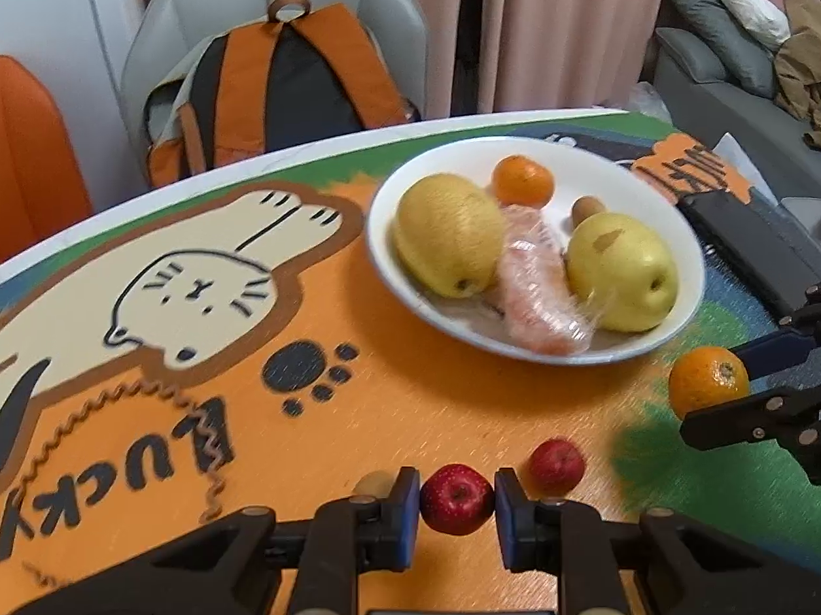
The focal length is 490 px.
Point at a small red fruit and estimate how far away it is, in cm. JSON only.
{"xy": [456, 498], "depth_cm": 14.8}
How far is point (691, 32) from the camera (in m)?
1.52
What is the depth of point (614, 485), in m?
0.23
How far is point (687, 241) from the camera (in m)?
0.28
